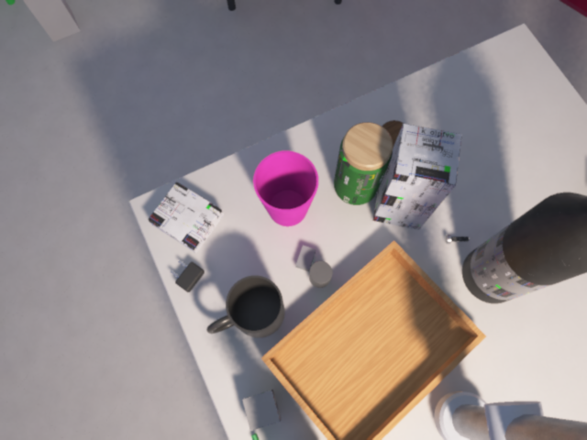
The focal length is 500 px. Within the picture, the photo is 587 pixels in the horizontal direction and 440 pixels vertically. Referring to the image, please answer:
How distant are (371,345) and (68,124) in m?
1.359

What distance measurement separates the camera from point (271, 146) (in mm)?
810

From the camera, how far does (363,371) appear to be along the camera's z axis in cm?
70.0

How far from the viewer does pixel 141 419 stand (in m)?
1.364

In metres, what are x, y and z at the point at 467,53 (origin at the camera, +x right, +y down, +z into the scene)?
(0.301, -0.289, 0.859)

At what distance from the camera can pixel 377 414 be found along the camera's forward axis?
0.682 metres

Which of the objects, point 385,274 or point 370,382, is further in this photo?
point 385,274

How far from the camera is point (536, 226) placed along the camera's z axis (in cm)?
51.7

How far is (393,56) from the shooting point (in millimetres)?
1706

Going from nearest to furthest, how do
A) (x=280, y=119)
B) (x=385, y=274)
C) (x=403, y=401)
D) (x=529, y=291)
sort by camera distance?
(x=529, y=291), (x=403, y=401), (x=385, y=274), (x=280, y=119)

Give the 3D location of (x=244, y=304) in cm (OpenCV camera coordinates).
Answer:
(-7.2, 12.5, 72.9)

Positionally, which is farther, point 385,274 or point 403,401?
point 385,274

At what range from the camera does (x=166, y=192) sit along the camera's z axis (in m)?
0.787

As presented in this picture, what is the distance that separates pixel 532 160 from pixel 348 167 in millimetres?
342

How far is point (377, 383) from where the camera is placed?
695mm

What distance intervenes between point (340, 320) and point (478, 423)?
0.231 meters

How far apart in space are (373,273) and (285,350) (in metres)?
0.172

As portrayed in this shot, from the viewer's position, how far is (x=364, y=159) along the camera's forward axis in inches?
25.13

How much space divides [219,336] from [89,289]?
906mm

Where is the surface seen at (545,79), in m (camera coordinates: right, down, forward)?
(0.428, -0.239, 0.842)

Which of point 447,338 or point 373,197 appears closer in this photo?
point 447,338

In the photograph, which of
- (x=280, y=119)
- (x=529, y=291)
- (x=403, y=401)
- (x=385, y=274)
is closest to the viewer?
(x=529, y=291)

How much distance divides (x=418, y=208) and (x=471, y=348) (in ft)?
0.670
